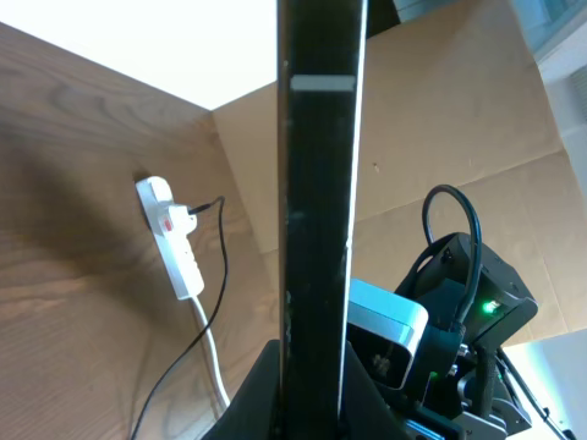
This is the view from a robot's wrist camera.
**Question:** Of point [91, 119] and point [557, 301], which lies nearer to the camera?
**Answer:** point [91, 119]

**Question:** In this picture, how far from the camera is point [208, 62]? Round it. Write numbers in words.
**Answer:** eighty-three centimetres

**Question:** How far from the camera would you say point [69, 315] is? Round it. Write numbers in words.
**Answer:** forty-five centimetres

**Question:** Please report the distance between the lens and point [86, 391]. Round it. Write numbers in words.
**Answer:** forty-four centimetres

